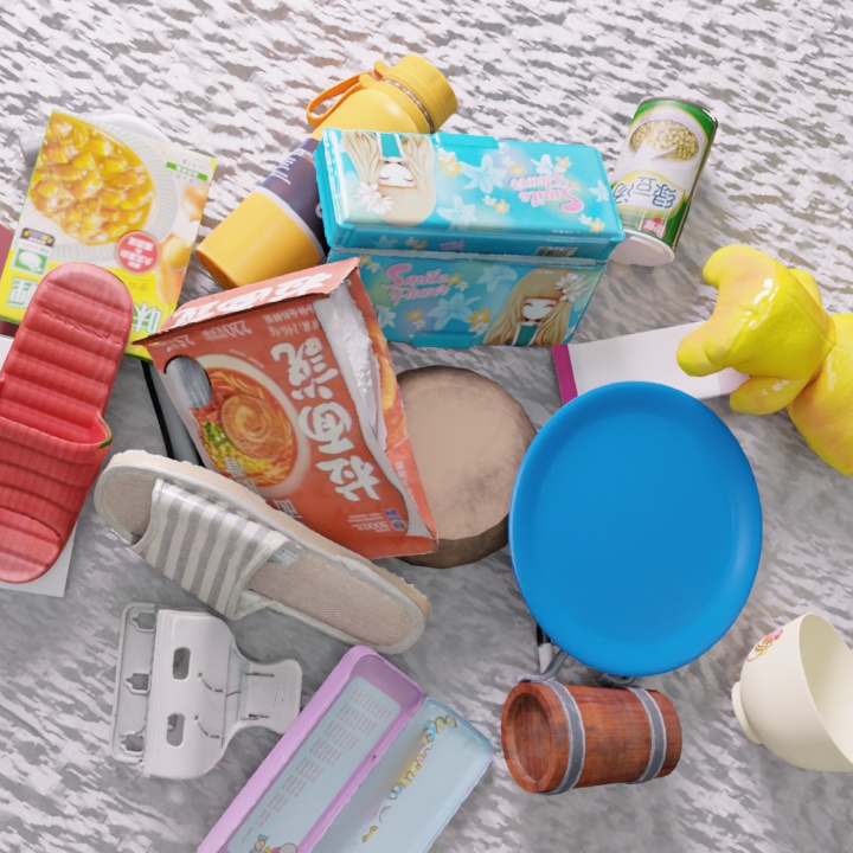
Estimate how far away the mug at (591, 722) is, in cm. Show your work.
Opposite edges: (500, 725), (680, 725)
True size ≈ 13.6 cm
Apparent size = 680 − 500 = 180 px
Focal length ≈ 1090 px
Depth = focal length × true size ÷ apparent size = 1090 × 13.6 ÷ 180 = 82.4 cm
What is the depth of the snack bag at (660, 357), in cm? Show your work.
Opposite edges: (565, 402), (743, 373)
True size ≈ 14.6 cm
Apparent size = √((743 − 565)² + (402 − 373)²) = 180 px
Depth = focal length × true size ÷ apparent size = 1090 × 14.6 ÷ 180 = 88.4 cm
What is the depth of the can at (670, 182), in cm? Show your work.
Opposite edges: (682, 99), (626, 265)
True size ≈ 13.9 cm
Apparent size = √((682 − 626)² + (265 − 99)²) = 175 px
Depth = focal length × true size ÷ apparent size = 1090 × 13.9 ÷ 175 = 86.6 cm
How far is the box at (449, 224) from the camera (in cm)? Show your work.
Opposite edges: (326, 234), (623, 234)
True size ≈ 22.3 cm
Apparent size = 623 − 326 = 297 px
Depth = focal length × true size ÷ apparent size = 1090 × 22.3 ÷ 297 = 81.8 cm
